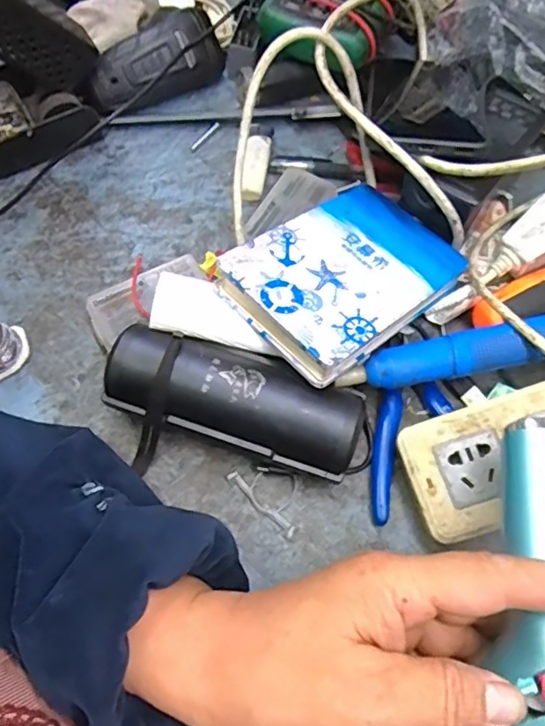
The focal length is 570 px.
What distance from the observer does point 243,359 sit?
0.343 metres

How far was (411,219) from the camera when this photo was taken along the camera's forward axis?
1.307ft

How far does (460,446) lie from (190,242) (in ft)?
0.782

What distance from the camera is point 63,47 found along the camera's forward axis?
394 mm

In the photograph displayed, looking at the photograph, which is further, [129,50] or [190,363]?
[129,50]

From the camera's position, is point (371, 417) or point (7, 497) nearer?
point (7, 497)

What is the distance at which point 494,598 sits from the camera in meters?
0.215

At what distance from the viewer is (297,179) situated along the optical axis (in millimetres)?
426

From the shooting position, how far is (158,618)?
231 mm

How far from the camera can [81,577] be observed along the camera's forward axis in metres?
0.229

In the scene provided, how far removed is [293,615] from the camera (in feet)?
0.708

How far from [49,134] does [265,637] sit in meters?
0.378

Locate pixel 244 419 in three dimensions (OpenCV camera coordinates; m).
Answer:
(-0.016, 0.032, 0.325)

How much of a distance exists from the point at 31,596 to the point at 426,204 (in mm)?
312

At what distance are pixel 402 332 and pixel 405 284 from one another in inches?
1.35

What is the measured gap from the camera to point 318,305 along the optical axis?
0.329m

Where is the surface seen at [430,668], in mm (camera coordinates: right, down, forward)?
(59, 115, 215)

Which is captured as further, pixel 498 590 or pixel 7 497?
pixel 7 497

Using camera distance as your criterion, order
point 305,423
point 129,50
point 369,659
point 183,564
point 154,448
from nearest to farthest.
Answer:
point 369,659 < point 183,564 < point 305,423 < point 154,448 < point 129,50

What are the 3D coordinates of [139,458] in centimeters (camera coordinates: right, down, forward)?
(-8.2, 5.9, 35.4)

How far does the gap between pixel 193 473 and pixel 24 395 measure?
0.122 m

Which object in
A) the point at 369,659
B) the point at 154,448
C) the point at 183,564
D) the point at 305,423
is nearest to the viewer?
the point at 369,659

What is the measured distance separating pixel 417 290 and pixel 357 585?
194 mm
